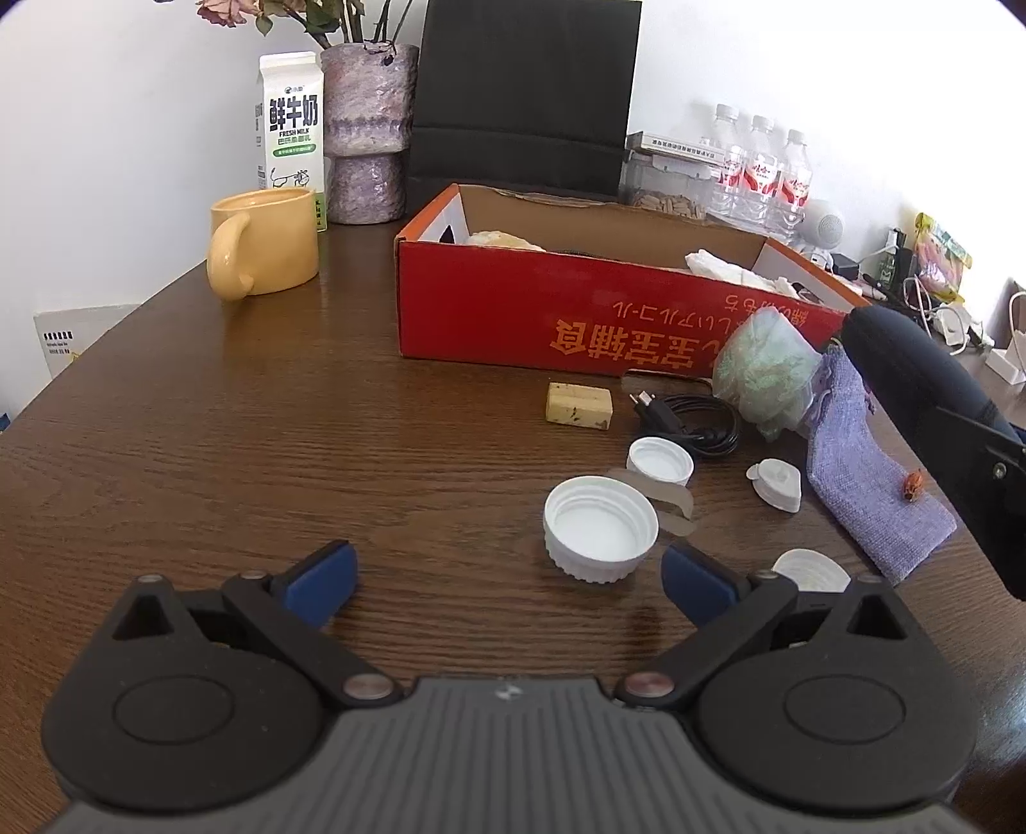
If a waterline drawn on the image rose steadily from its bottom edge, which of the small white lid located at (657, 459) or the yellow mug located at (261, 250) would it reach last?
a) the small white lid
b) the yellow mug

b

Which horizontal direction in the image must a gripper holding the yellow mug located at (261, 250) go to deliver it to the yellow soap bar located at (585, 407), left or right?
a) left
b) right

b

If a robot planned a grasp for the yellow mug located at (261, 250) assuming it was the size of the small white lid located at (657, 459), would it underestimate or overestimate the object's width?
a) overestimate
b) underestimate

b

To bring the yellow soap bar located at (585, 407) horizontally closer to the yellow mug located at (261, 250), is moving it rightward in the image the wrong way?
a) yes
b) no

a

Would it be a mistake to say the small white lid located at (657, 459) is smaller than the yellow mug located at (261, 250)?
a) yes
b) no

b

